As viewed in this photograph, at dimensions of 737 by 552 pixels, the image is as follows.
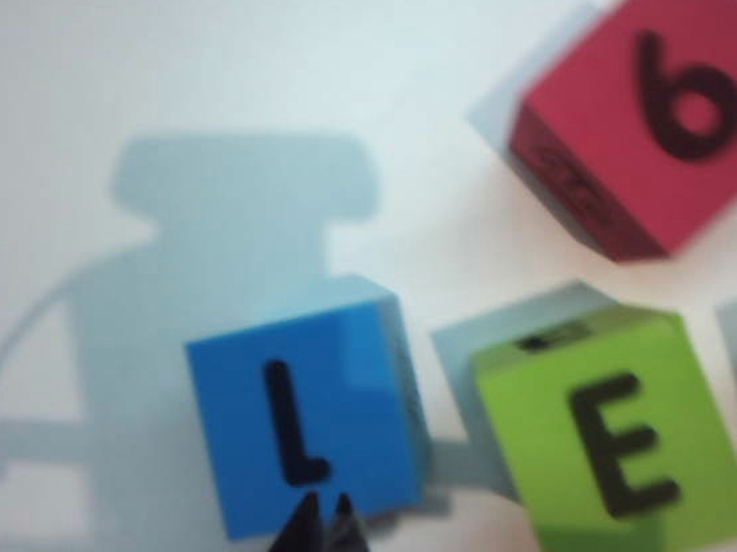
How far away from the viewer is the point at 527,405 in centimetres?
14.1

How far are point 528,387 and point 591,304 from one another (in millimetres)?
59

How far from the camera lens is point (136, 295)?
0.211 meters

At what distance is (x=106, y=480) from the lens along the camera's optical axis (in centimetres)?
21.3

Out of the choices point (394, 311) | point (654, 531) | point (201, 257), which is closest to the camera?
point (654, 531)

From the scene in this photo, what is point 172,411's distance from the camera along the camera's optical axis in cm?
20.9

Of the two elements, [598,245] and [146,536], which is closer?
[598,245]

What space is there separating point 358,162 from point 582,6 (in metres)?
0.084

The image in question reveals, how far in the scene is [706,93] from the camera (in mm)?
135

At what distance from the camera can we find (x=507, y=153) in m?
0.191

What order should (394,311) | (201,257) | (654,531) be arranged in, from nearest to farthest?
1. (654,531)
2. (394,311)
3. (201,257)

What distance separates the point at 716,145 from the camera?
0.442ft

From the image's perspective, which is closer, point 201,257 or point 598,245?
point 598,245

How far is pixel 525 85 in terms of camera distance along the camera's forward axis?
0.190 m

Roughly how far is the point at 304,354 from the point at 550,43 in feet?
0.403

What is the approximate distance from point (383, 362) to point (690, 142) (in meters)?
0.086

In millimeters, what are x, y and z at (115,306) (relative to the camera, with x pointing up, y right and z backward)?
(-10, -87, -212)

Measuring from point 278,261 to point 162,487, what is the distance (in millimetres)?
87

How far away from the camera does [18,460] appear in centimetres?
21.9

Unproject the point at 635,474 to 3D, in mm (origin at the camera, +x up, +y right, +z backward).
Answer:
(-45, 61, -137)

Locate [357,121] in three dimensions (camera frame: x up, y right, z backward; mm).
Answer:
(51, -4, -199)

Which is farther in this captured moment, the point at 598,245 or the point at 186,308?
the point at 186,308

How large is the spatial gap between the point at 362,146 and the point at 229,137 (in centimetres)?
4.5
